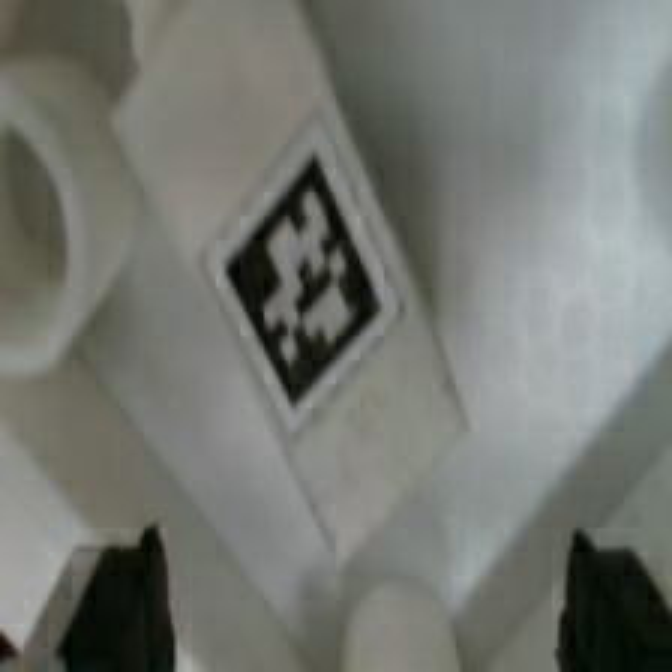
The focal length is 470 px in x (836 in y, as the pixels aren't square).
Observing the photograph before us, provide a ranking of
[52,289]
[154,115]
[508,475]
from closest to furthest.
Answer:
[154,115]
[52,289]
[508,475]

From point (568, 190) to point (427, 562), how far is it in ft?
0.220

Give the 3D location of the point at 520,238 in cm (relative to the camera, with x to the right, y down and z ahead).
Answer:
(4.4, -1.3, 11.6)

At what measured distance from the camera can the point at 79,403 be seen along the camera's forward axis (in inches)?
4.46

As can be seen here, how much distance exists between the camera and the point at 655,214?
4.55 inches

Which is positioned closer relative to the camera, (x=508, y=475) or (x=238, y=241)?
(x=238, y=241)

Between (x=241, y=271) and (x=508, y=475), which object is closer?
(x=241, y=271)

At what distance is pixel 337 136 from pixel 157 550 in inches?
1.91

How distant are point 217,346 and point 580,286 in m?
0.092

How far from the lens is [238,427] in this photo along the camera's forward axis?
0.125 meters

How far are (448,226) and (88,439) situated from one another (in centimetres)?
9.0

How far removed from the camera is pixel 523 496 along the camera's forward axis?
5.17 inches

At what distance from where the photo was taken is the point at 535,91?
0.357 feet

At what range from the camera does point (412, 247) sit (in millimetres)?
115

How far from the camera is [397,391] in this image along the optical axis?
0.085 m

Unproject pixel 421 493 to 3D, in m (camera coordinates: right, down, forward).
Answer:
(0.022, 0.025, 0.131)

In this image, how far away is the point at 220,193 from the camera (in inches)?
3.08

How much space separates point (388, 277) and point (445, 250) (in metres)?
0.039

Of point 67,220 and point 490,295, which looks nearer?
point 67,220

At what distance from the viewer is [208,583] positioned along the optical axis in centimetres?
12.3

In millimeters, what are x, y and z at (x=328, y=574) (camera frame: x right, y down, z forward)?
(-4, 39, 136)

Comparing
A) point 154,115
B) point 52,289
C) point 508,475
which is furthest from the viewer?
point 508,475

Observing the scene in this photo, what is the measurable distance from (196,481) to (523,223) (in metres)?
0.092
